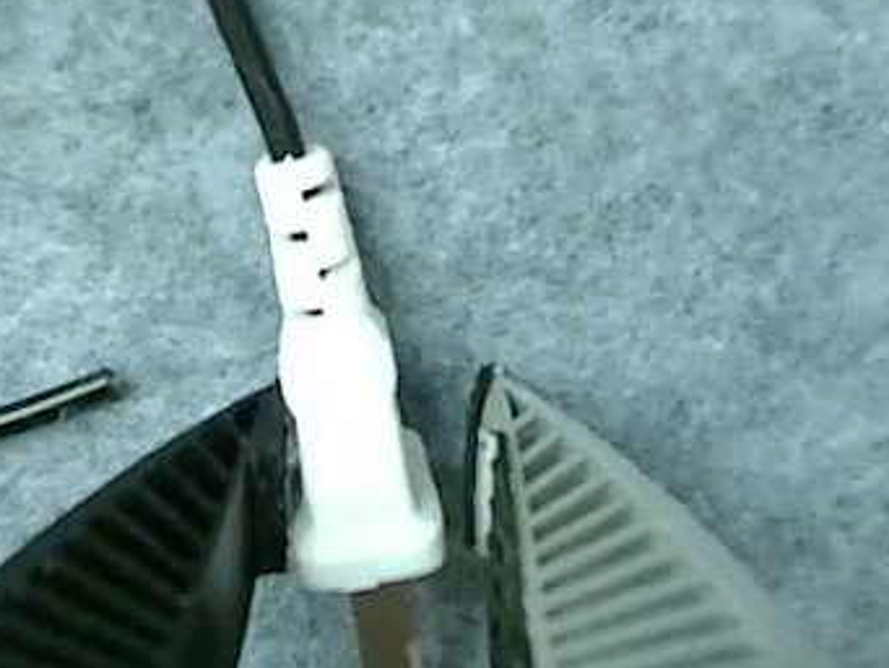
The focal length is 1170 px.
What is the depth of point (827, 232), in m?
0.117
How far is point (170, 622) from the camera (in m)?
0.095
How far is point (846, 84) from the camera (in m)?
0.111
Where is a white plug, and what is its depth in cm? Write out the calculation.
Pixel: (367, 526)
Opposite edges: (333, 165), (370, 587)
Size in the image = √((370 − 333)² + (587 − 165)²) = 424 px
Actual size ≈ 4.1 cm
Distance from the camera = focal length × actual size ÷ size in the image = 1170 × 4.1 ÷ 424 = 11.3 cm
